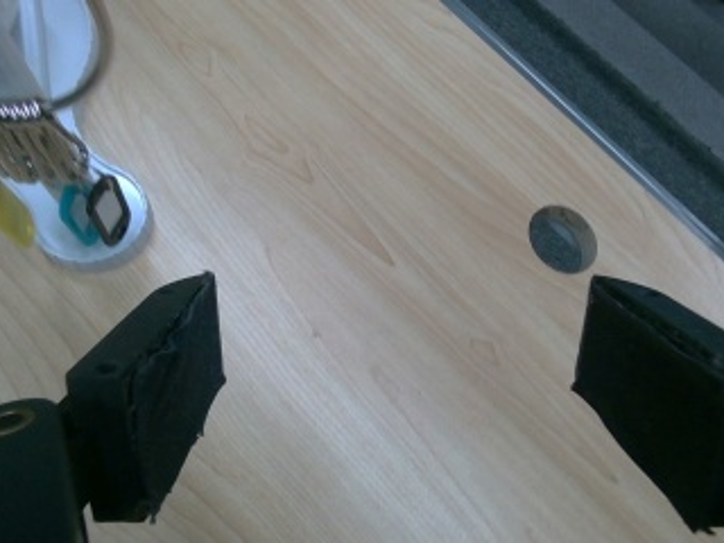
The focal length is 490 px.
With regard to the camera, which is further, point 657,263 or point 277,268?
point 657,263

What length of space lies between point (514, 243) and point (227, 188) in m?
0.182

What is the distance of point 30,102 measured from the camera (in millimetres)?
159

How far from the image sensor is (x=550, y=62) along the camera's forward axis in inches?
48.46

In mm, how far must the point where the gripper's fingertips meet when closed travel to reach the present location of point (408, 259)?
186

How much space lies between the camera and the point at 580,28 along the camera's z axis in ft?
4.256

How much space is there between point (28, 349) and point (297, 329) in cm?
13.2

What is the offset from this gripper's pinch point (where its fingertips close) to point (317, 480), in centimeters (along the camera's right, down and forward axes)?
(-3.0, 9.8, 13.2)

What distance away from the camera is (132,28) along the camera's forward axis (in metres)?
0.316

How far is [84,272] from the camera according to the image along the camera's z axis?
0.841 ft

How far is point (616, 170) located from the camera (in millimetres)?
356

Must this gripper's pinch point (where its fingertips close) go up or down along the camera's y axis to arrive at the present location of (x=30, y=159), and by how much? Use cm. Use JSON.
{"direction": "up", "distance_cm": 4.7}

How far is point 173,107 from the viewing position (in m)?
0.302

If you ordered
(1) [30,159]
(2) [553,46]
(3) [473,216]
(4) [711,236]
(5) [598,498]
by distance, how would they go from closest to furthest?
(1) [30,159]
(5) [598,498]
(3) [473,216]
(4) [711,236]
(2) [553,46]

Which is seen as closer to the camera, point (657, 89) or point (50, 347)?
point (50, 347)

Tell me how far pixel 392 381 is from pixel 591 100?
1.197 metres

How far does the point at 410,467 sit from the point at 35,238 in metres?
0.229

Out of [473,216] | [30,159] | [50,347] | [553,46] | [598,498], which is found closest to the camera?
[30,159]

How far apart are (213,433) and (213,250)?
98 mm

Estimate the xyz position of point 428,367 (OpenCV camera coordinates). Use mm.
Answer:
(37, 54, 276)

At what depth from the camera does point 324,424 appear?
254mm

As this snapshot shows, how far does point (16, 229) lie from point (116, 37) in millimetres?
161

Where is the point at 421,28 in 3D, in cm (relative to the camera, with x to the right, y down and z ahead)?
(4.5, -18.2, 36.7)

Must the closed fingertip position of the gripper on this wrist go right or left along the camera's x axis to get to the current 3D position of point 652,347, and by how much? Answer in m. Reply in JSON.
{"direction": "right", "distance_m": 0.038}

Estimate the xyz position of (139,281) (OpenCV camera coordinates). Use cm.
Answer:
(-11.9, 0.5, 26.0)

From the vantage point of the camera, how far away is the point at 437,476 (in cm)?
25.7

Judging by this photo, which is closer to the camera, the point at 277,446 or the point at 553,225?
the point at 277,446
